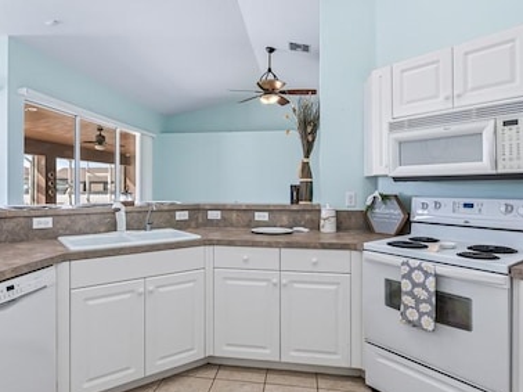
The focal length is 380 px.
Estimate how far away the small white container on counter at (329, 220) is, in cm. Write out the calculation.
Edge pixels: (328, 204), (328, 233)
Real size ≈ 20.3 cm
Size in the image = 233 - 204 = 29 px
Distance from the camera = focal length * real size / size in the image = 380 * 20.3 / 29 = 266.0 cm
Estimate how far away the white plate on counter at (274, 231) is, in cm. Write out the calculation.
Edge pixels: (250, 231), (293, 231)
Real size ≈ 30.5 cm
Size in the image = 293 - 250 = 43 px
Distance from the camera = focal length * real size / size in the image = 380 * 30.5 / 43 = 269.5 cm
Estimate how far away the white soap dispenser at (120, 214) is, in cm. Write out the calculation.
Edge pixels: (117, 201), (123, 232)
Real size ≈ 21.5 cm
Size in the image = sqrt((123 - 117)^2 + (232 - 201)^2) = 32 px
Distance from the camera = focal length * real size / size in the image = 380 * 21.5 / 32 = 255.3 cm
